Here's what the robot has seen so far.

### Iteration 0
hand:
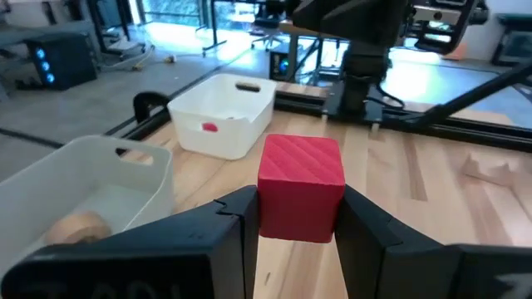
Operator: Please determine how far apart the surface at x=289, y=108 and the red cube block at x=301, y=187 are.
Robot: 21.1 in
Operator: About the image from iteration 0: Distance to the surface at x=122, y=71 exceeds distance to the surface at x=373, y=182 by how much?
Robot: 110.8 in
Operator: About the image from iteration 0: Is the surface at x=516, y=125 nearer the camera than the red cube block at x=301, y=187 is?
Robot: No

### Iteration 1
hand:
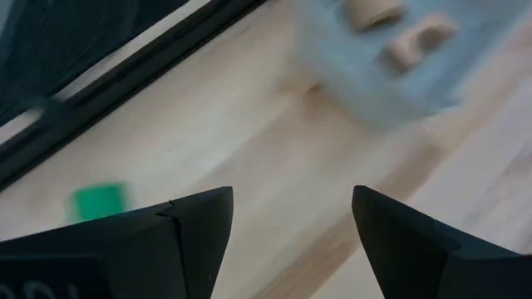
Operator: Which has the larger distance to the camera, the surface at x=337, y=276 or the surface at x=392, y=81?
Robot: The surface at x=337, y=276
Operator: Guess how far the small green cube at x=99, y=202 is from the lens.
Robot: 8.0 in
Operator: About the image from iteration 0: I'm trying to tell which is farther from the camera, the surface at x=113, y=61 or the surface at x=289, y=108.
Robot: The surface at x=113, y=61
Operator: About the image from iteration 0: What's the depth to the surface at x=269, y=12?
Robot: 130.9 in
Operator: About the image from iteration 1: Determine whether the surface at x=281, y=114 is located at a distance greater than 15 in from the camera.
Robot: No
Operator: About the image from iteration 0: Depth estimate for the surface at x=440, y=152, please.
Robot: 19.6 in
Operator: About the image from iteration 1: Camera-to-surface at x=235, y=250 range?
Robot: 8.5 in
